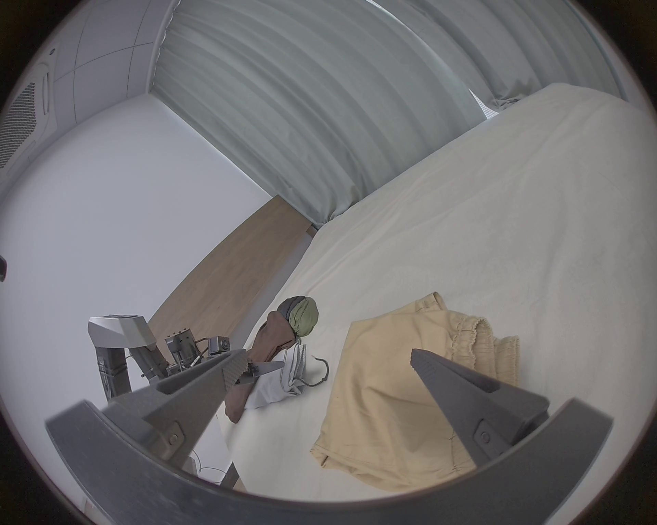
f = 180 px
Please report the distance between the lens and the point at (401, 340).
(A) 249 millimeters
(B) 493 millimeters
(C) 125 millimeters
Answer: A
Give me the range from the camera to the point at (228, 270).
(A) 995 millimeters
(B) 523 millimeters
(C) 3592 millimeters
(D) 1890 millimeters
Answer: A
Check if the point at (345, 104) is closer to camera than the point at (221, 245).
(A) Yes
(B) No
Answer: A
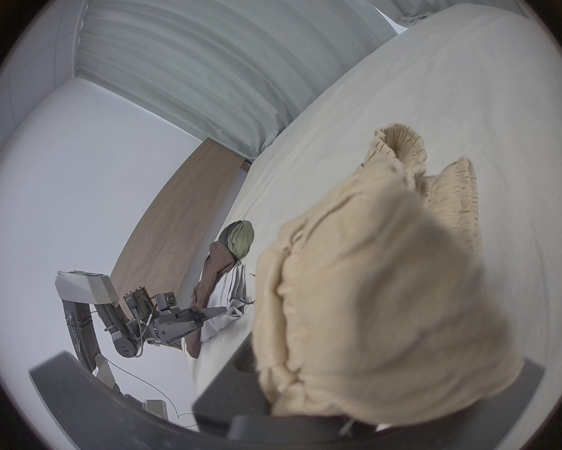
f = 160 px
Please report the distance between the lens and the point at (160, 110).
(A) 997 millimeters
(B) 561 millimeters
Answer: A
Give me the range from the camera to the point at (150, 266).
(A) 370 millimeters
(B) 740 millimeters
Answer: B
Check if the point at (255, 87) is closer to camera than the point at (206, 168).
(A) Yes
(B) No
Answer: A
